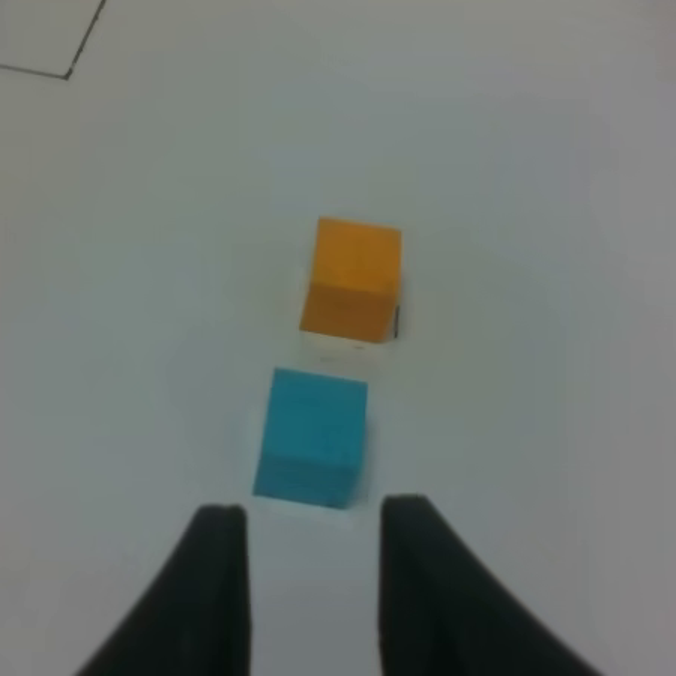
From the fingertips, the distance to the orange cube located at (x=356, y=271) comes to 29.8 centimeters.
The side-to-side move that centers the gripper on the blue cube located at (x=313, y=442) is 1.9 centimeters to the right.
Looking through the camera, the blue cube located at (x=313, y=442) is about 35.9 centimeters away.
